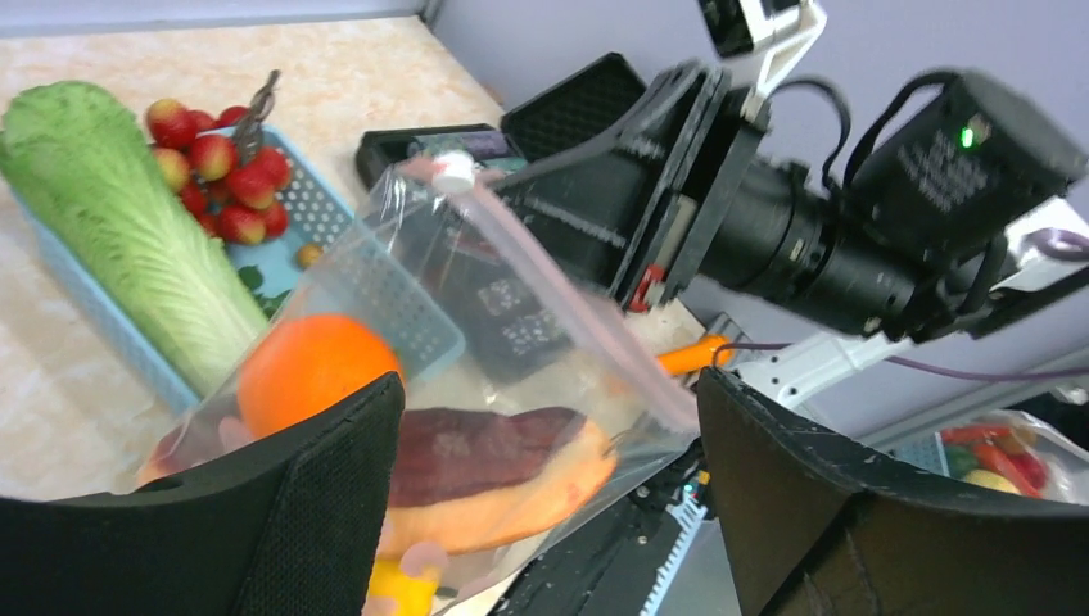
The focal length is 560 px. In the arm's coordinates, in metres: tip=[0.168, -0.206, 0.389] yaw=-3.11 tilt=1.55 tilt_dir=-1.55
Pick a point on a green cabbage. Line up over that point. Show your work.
Green cabbage: at (81, 172)
Going straight down, the gripper lands at: (300, 612)
Error right in the image ≈ -0.222 m
Error up in the image ≈ 0.216 m
Image right, in the arm's axes = (cos(yaw), sin(yaw)) = (cos(-3.11), sin(-3.11)) = (-1.000, -0.032)
Image up, in the arm's axes = (-sin(yaw), cos(yaw)) = (0.032, -1.000)
Move = error right × image right + error up × image up = -0.222 × (-1.000, -0.032) + 0.216 × (0.032, -1.000) = (0.229, -0.209) m
Target = tip + move = (0.168, -0.206) + (0.229, -0.209) = (0.397, -0.415) m
Distance to move = √(0.229² + (-0.209)²) = 0.310 m
Lined up to begin with (within 0.02 m)? 0.310 ≥ 0.02, so no
